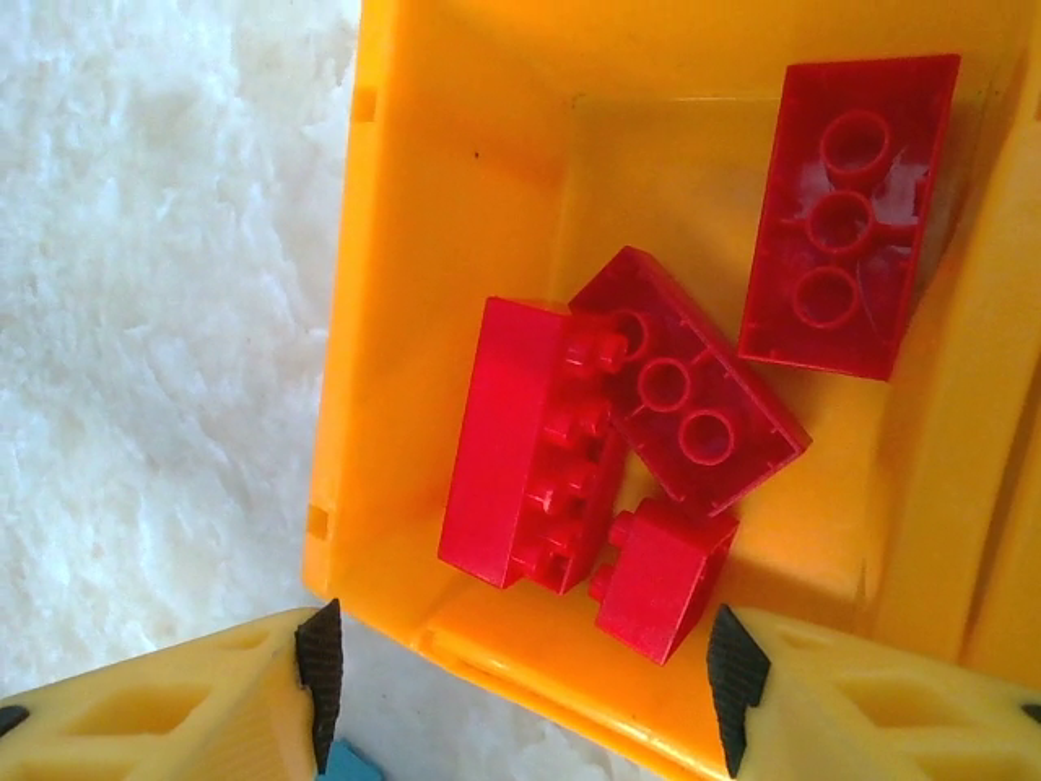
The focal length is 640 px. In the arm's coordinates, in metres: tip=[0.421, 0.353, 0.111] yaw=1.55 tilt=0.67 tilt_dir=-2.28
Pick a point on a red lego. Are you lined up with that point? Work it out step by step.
Red lego: at (862, 126)
Going straight down, the gripper lands at: (668, 538)
Gap right in the picture ≈ 0.038 m
Gap up in the picture ≈ 0.089 m
Picture right, in the arm's axes = (cos(yaw), sin(yaw)) = (cos(1.55), sin(1.55)) = (0.021, 1.000)
Picture up, in the arm's axes = (-sin(yaw), cos(yaw)) = (-1.000, 0.021)
Move = gap right * picture right + gap up * picture up = 0.038 * (0.021, 1.000) + 0.089 * (-1.000, 0.021) = (-0.088, 0.040) m
New position = tip + move = (0.421, 0.353) + (-0.088, 0.040) = (0.333, 0.393) m
Distance to move = sqrt((-0.088)^2 + 0.040^2) = 0.097 m
Lined up (within 0.02 m)? 0.097 >= 0.02, so no
